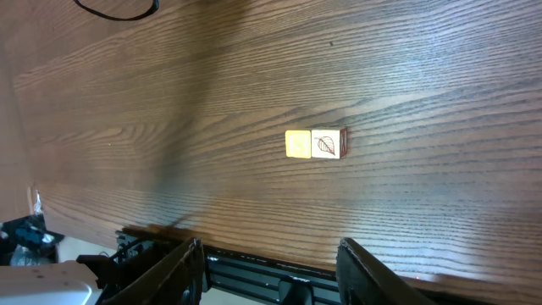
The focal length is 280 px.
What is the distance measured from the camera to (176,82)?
1.383 feet

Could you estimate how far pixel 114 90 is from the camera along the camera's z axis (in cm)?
50.7

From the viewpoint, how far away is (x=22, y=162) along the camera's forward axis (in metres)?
0.789

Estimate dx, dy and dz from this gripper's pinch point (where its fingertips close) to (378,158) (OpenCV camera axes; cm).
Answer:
(11.6, -2.8, 19.5)

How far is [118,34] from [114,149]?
21.5cm

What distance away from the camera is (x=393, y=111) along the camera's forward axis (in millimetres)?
275

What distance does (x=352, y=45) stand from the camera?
0.931ft

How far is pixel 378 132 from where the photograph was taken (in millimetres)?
285

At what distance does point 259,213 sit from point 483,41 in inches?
12.05

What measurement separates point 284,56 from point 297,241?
9.21 inches

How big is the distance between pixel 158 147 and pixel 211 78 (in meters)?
0.167

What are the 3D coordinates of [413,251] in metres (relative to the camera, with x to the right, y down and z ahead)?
(0.153, 0.105, 0.287)

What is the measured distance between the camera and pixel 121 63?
0.483 metres

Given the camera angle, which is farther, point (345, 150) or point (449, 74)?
point (345, 150)

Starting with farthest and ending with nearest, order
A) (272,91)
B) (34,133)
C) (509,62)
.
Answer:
(34,133) > (272,91) > (509,62)

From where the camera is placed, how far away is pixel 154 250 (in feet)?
1.484

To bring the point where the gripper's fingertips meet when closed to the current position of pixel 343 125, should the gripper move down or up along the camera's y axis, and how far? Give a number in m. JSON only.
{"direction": "up", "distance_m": 0.063}

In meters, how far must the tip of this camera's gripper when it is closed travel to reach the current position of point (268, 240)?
0.301

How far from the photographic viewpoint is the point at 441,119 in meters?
0.255

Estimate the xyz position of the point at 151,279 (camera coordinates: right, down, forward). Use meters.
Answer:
(-0.028, 0.030, 0.064)

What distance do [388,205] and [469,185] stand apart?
7.6cm

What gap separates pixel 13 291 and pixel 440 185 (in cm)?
43.5

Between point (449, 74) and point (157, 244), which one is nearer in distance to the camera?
point (449, 74)

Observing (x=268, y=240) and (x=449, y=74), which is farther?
(x=268, y=240)

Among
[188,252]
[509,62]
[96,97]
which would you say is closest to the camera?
[188,252]

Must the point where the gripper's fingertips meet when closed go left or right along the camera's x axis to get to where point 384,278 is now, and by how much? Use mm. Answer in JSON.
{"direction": "right", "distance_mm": 28}

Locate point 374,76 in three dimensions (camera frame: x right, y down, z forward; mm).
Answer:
(108, -76, 278)
